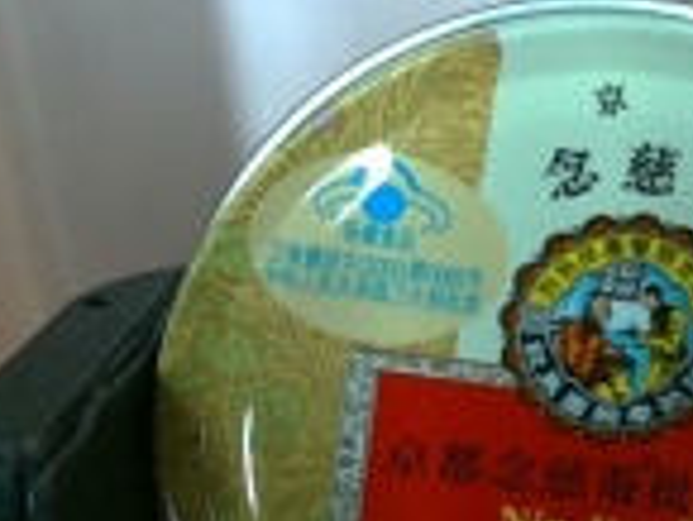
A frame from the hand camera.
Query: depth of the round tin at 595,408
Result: 2.7 inches
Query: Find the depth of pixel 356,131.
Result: 2.6 inches
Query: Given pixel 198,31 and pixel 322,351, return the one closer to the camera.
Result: pixel 322,351
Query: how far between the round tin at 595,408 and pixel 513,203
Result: 0.6 inches
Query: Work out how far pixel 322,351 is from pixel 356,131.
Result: 0.6 inches
